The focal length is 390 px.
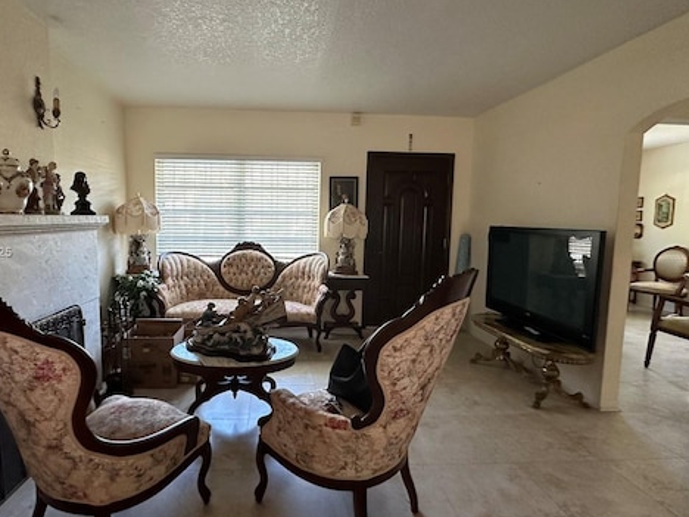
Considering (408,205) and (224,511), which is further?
(408,205)

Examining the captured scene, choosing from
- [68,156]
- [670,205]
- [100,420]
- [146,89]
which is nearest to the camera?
[100,420]

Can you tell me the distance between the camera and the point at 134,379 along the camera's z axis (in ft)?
9.64

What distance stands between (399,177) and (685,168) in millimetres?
4534

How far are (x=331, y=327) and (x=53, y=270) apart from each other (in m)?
2.81

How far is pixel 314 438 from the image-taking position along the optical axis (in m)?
1.58

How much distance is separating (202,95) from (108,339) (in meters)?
2.52

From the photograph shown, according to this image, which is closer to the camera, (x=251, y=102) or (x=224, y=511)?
(x=224, y=511)

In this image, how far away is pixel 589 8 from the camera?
94.4 inches

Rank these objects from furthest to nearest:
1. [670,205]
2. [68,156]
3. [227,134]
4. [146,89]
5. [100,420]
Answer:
[670,205], [227,134], [146,89], [68,156], [100,420]

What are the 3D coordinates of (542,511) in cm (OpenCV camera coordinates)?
(90, 118, 199)

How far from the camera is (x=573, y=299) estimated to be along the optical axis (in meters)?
3.09

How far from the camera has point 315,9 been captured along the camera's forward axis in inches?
88.7

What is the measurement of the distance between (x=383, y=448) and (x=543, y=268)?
2.37m

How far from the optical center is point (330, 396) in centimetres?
192

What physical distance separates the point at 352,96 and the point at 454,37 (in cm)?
144

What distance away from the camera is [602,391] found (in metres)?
3.10

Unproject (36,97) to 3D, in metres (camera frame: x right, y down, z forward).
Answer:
(-1.95, -1.01, 2.22)

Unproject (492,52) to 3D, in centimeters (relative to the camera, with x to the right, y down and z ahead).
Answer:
(104, -150, 300)

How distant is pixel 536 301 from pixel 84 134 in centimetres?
410

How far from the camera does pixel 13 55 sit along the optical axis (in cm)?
200

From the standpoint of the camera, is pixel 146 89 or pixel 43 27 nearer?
pixel 43 27

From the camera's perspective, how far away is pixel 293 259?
15.1ft
